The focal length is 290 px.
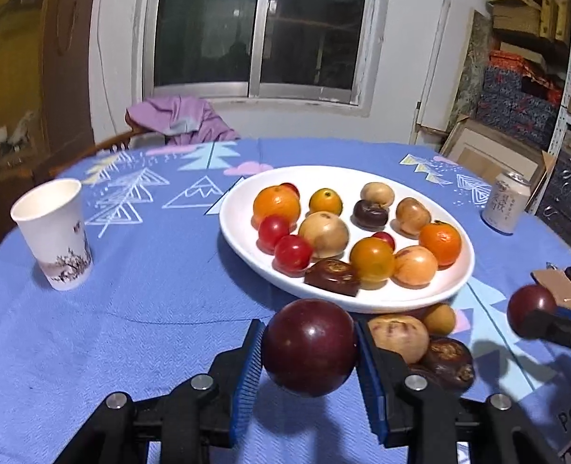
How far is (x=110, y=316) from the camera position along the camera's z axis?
0.627 ft

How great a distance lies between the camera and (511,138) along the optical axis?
1.006 meters

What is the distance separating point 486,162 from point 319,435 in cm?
145.1

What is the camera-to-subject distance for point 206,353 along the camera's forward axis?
0.579 ft

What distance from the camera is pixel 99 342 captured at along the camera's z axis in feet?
0.552

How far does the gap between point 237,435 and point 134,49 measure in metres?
1.464

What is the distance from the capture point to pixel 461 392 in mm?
142

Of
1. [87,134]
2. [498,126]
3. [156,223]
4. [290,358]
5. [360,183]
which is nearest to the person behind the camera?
[290,358]

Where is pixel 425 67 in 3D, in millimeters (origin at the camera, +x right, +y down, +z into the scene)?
(716, -902, 1235)

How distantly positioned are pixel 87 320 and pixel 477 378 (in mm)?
305

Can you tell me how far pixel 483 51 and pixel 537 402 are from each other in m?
1.814

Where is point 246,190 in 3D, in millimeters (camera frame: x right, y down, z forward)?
(-43, -46, 314)

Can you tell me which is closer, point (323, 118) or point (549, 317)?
point (549, 317)

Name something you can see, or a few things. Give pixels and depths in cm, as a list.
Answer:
- plum (309, 347): 9.5 cm

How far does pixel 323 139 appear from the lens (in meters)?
0.596

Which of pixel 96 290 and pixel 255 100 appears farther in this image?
pixel 255 100

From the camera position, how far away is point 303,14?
1.140m

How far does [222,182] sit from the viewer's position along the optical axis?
40.1cm
